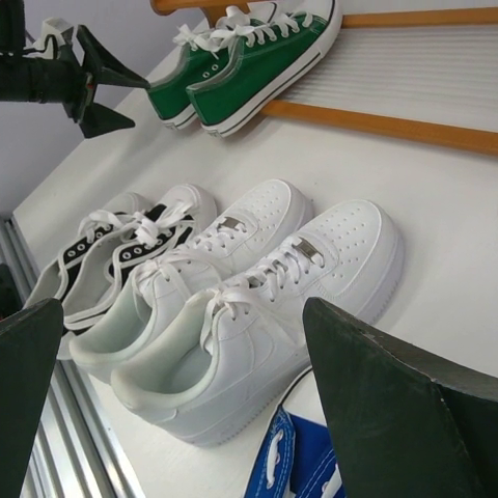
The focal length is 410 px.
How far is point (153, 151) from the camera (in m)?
0.683
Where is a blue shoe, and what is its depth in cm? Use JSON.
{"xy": [297, 464], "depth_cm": 28.5}
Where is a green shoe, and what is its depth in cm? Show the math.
Position in the image: (276, 52)
Edge pixels: (239, 26), (288, 85)
Apparent size = √((288 − 239)² + (85 − 26)²) = 77 px
Physical size ≈ 10.0 cm
Depth = focal length × physical size / apparent size = 410 × 10.0 / 77 = 53.2 cm
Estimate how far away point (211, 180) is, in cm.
56.7
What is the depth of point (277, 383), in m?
0.336
